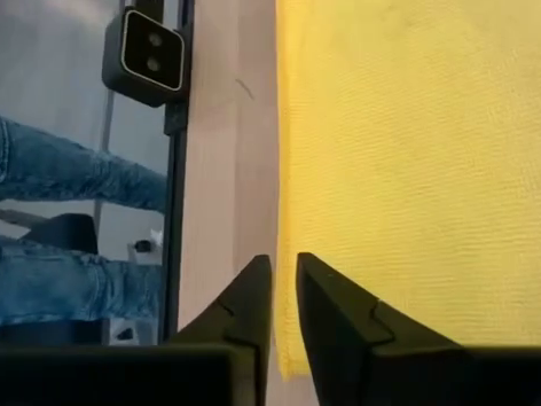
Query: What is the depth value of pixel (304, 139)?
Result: about 19.3 centimetres
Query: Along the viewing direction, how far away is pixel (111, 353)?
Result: about 3.4 centimetres
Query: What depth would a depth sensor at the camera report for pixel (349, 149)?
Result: about 17.7 centimetres
